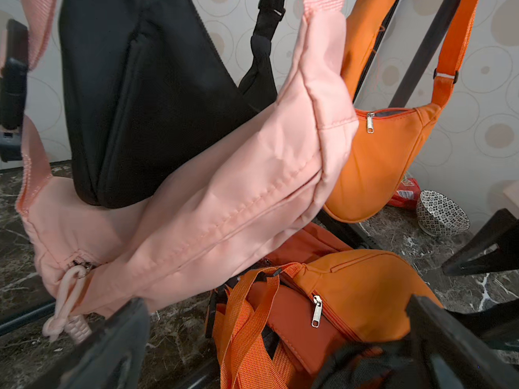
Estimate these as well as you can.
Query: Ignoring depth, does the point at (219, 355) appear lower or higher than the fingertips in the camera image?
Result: lower
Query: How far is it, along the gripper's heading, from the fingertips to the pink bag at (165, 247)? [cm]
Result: 6.7 centimeters
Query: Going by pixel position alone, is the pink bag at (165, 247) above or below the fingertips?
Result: above
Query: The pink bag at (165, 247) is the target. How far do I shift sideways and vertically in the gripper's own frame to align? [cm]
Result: 7.3 centimeters left / 3.5 centimeters down
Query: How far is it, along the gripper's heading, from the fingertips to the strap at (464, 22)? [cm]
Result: 28.7 centimeters
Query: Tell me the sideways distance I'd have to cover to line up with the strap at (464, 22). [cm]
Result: 22.5 centimeters right
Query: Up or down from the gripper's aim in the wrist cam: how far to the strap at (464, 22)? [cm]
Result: 9.0 centimeters up
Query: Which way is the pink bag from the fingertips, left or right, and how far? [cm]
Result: 7.3 centimeters left
